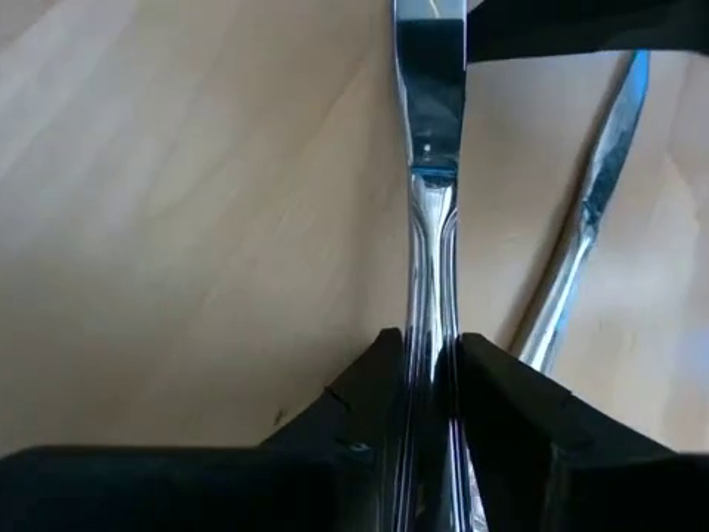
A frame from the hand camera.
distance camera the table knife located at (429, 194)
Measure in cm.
10.6
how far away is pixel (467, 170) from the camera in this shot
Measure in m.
0.122
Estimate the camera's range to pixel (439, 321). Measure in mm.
102
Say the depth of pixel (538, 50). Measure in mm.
103
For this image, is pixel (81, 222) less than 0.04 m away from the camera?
nope
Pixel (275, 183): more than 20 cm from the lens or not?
nope
